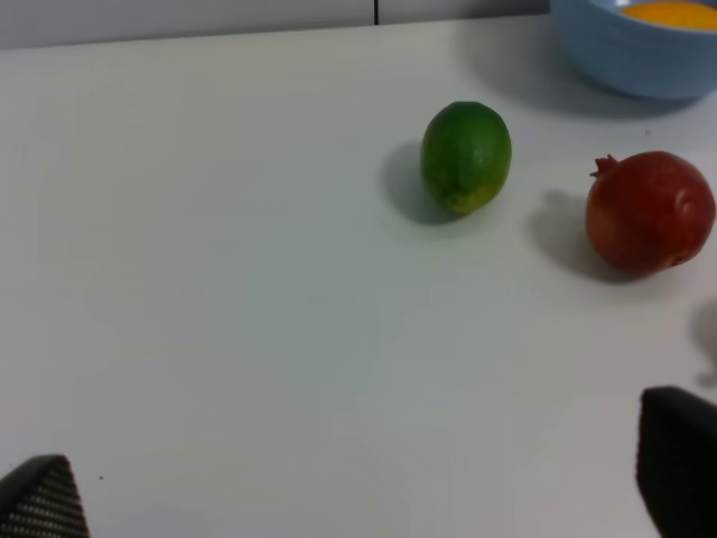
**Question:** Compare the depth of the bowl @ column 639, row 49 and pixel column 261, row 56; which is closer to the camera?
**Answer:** bowl @ column 639, row 49

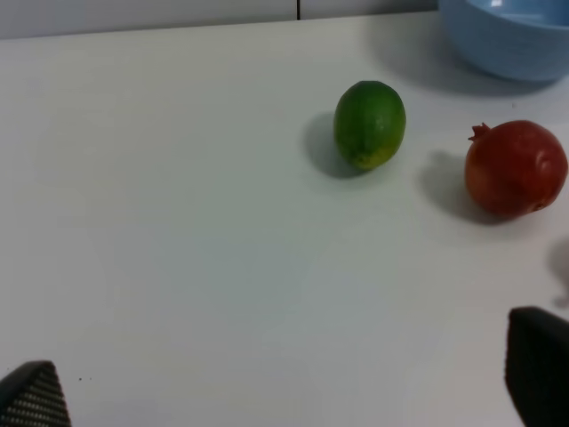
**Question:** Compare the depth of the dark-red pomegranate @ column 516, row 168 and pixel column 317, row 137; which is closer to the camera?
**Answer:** dark-red pomegranate @ column 516, row 168

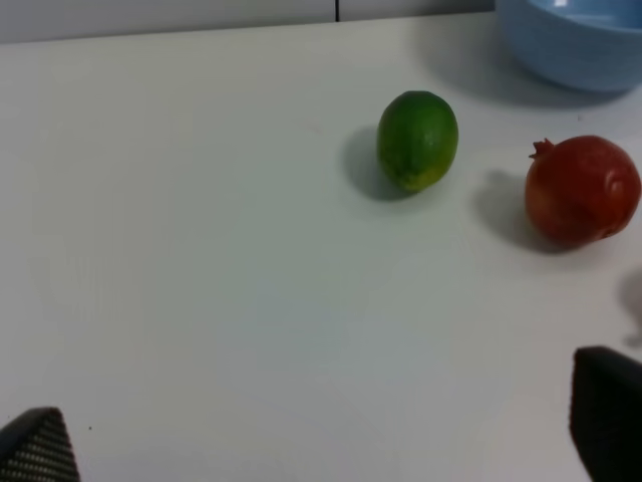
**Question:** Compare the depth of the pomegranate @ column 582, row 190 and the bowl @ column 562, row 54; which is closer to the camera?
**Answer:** pomegranate

